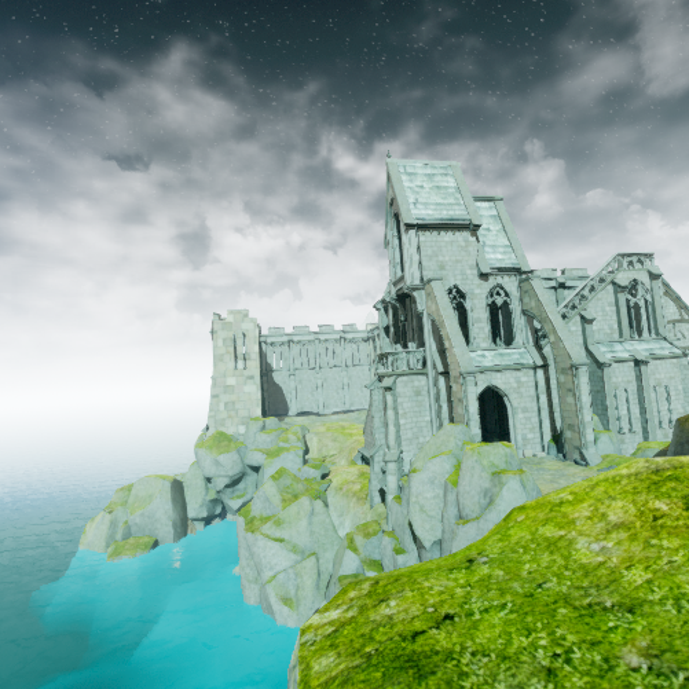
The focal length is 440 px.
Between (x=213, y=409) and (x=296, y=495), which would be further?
(x=213, y=409)

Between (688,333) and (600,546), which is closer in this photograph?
(600,546)

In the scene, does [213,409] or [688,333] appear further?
[213,409]

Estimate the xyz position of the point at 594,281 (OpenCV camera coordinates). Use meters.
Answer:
(19.64, -4.96, 32.90)

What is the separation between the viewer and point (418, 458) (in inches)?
912

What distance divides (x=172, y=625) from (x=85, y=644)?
38.8 feet

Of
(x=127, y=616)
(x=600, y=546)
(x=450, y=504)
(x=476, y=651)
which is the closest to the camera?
(x=476, y=651)

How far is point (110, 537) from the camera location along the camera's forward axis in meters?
41.2

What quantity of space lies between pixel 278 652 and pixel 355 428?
95.9 feet

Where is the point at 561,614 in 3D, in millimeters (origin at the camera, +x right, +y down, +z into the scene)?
(475, 586, 942)

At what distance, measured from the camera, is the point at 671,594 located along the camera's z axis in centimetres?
92

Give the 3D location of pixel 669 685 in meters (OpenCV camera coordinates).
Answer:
(0.57, 0.60, 0.75)

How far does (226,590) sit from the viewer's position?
104 ft

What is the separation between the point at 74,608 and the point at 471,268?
40.1 metres

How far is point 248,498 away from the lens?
45.2 metres

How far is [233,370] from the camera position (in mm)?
48974

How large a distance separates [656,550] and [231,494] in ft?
157

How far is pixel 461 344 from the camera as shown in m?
24.3

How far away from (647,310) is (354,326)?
4218cm

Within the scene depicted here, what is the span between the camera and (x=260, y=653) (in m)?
24.6

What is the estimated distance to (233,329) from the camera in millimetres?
49348

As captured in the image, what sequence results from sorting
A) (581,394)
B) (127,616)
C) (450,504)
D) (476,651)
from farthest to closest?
(127,616)
(581,394)
(450,504)
(476,651)

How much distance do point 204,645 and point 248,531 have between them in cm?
622
